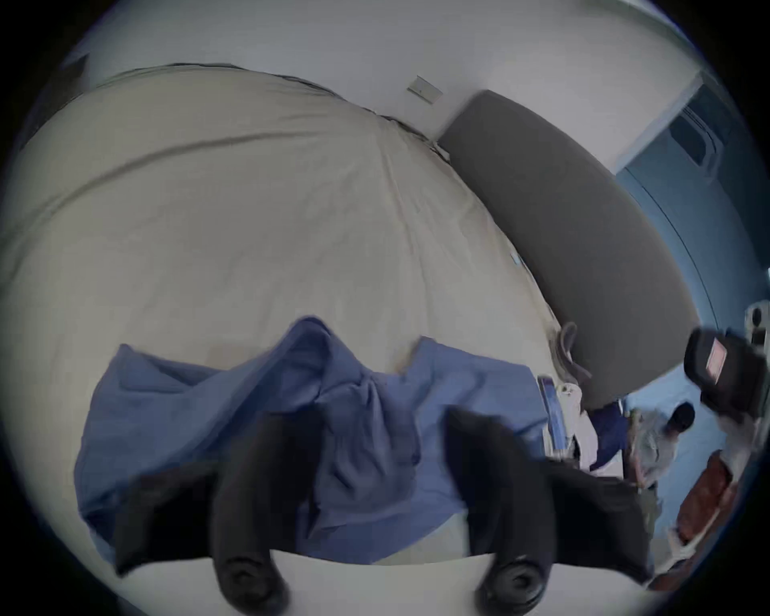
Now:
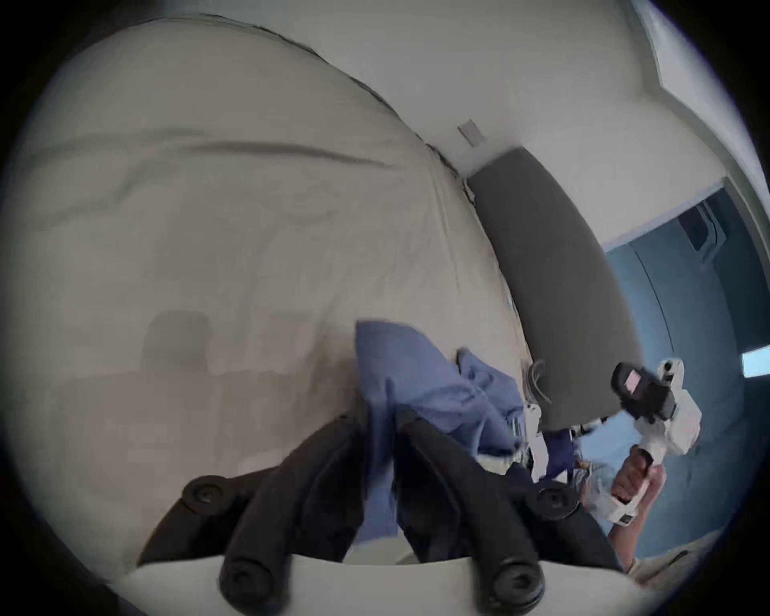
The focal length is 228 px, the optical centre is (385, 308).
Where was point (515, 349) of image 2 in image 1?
[534, 317]
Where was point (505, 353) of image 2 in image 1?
[512, 327]
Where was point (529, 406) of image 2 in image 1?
[565, 387]
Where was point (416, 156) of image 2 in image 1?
[355, 123]
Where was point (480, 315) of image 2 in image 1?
[463, 281]
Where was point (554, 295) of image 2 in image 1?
[568, 240]
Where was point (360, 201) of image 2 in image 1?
[219, 175]
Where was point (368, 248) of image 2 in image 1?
[208, 226]
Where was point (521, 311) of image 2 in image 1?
[533, 268]
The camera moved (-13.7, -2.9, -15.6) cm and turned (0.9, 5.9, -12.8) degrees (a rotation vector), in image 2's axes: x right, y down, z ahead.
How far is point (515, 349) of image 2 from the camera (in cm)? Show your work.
Same point in image 1: (534, 317)
Lens distortion: too large to triangulate
Depth by eye ≈ 73.5 cm
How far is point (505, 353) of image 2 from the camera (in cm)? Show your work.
Same point in image 1: (512, 327)
Lens distortion: too large to triangulate
Depth by eye ≈ 61.2 cm
